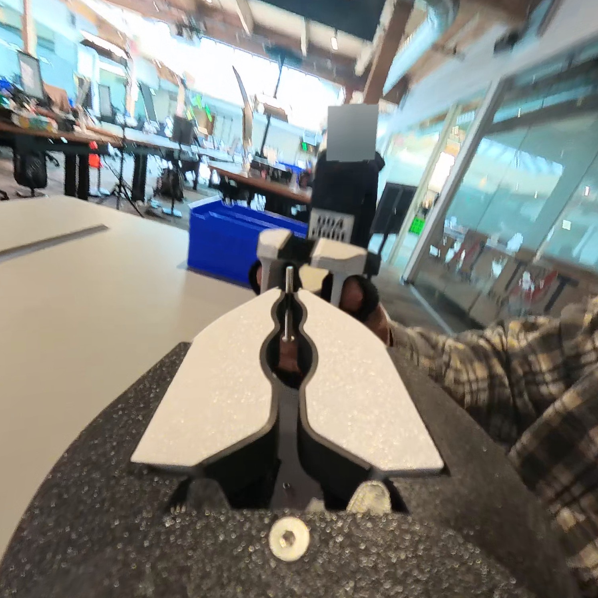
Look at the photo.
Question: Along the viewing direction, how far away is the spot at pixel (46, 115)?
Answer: In this image, the depth of the spot at pixel (46, 115) is roughly 99.5 inches.

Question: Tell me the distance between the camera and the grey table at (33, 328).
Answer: From where the picture was taken, the grey table at (33, 328) is about 11.8 inches away.

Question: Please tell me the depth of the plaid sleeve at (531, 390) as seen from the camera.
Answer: Measured from the camera, the plaid sleeve at (531, 390) is 14.4 inches away.

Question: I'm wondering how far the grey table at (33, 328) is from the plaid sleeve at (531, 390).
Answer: The vector from the plaid sleeve at (531, 390) to the grey table at (33, 328) has a length of 20.7 inches.

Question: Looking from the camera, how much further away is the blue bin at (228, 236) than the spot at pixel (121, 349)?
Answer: The depth of the blue bin at (228, 236) minus the depth of the spot at pixel (121, 349) comes out to 9.2 inches.

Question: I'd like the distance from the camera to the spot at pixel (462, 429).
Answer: Along the camera's viewing axis, the spot at pixel (462, 429) is 2.8 inches out.

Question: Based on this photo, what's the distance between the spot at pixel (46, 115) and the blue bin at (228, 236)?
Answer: Measured point to point, the spot at pixel (46, 115) and the blue bin at (228, 236) are 117.6 inches apart.

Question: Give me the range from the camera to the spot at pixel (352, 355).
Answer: The spot at pixel (352, 355) has a depth from the camera of 3.6 inches.

